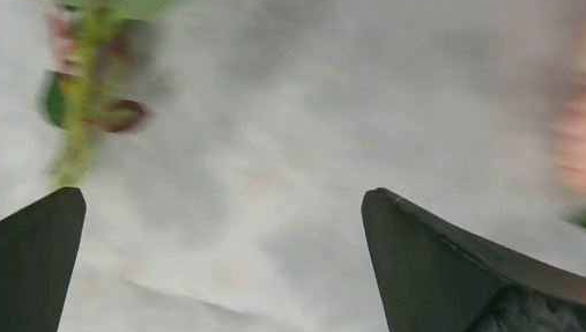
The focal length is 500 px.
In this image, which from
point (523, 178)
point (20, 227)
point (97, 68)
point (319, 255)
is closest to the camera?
point (20, 227)

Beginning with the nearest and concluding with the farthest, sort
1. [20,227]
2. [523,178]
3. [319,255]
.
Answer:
[20,227]
[523,178]
[319,255]

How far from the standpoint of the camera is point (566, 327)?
6.7 centimetres

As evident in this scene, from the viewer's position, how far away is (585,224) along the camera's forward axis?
0.812 ft

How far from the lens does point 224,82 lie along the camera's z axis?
0.901ft

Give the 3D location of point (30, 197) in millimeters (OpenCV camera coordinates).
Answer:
(-171, 21, 307)

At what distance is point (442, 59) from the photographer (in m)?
0.258

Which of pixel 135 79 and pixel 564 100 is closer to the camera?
pixel 564 100

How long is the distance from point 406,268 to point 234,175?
175mm

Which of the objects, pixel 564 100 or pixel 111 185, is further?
pixel 111 185

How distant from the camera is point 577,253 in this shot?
0.269 meters

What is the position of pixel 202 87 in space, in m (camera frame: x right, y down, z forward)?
(-0.051, -0.044, 0.277)

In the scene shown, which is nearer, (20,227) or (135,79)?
(20,227)

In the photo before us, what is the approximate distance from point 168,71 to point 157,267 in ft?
0.396

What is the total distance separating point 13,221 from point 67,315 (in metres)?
0.250

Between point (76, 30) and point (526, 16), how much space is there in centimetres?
22.1

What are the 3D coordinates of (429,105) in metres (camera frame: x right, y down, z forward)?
(0.068, -0.031, 0.263)

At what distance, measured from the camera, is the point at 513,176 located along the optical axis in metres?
0.265

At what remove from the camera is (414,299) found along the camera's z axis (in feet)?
0.382

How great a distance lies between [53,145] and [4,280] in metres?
0.229

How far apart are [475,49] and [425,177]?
6.8 cm

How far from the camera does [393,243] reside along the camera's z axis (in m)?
0.129

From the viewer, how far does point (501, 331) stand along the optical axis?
0.270 ft
